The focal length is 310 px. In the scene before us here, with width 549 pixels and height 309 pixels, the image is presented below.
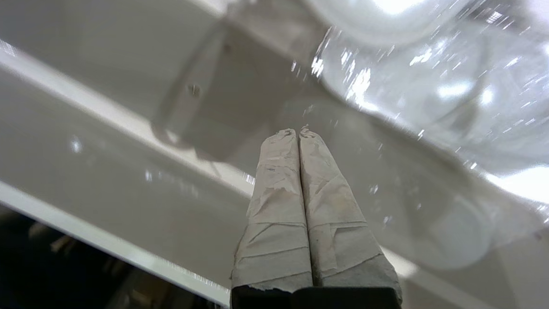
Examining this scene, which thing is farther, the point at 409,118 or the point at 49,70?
the point at 409,118

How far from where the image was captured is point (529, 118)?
0.706 ft

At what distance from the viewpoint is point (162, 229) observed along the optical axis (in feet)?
0.481

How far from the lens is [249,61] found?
228 millimetres

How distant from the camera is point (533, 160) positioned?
0.233 m

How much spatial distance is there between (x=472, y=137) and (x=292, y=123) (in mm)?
140

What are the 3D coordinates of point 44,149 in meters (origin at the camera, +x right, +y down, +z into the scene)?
(-0.109, -0.002, 0.141)

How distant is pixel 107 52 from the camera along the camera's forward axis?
178 mm

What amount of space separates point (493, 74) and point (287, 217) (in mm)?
200

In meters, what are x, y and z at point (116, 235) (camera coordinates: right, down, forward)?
(-0.072, 0.037, 0.136)

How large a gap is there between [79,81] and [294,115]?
13.4cm

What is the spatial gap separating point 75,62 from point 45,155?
0.186 feet

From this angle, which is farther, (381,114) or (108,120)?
(381,114)

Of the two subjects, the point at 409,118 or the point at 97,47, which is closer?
the point at 97,47

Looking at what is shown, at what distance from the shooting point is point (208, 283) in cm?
14.4

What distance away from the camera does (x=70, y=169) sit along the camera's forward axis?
142 millimetres

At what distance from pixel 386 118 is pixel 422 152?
1.97 inches

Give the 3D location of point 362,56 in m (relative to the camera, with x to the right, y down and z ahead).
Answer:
(0.061, -0.068, 0.211)

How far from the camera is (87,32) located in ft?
0.590

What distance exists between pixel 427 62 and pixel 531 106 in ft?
0.262

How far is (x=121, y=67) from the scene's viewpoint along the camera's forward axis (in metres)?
0.177
